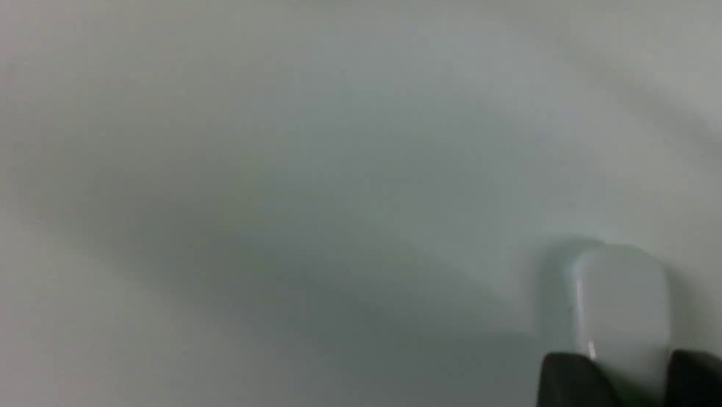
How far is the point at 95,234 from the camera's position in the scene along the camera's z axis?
0.425ft

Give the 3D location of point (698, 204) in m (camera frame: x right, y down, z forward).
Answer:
(0.068, 0.000, 0.133)

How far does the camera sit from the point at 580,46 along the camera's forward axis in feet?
0.423

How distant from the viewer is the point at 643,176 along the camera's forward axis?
0.433ft

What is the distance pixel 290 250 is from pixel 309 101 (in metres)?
0.029

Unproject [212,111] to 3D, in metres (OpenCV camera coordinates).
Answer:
(-0.028, -0.017, 0.128)

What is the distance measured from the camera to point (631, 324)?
5.09 inches

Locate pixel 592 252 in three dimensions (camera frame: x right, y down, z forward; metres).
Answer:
(0.047, 0.010, 0.133)

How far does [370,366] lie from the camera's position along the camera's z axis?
13.4 cm

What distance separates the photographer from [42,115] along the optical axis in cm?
12.7

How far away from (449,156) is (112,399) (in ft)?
0.269

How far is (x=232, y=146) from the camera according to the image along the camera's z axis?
5.07 inches

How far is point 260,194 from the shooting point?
130 mm

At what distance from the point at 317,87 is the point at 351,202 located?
0.074 feet

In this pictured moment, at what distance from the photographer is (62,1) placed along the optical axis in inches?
4.92

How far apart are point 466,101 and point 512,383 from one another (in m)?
0.058

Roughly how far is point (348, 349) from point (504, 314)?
32 millimetres

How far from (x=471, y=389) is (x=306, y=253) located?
4.4 cm
